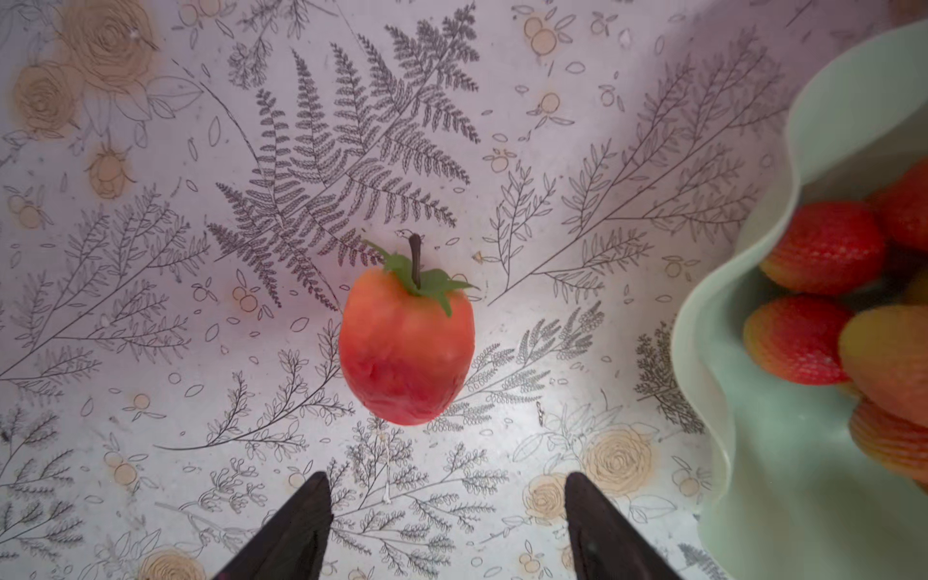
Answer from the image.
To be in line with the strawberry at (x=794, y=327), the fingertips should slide 14 centimeters to the right.
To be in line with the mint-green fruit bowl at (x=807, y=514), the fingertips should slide 16 centimeters to the right.
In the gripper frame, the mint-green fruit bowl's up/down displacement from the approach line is 6 centimeters down.
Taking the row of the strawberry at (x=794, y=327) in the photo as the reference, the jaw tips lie below it.
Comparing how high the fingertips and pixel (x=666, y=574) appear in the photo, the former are higher.
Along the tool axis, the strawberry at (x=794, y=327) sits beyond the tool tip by 5 centimeters.
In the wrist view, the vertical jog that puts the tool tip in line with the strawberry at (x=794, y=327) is 2 centimeters up.
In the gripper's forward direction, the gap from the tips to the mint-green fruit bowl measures 3 centimeters.
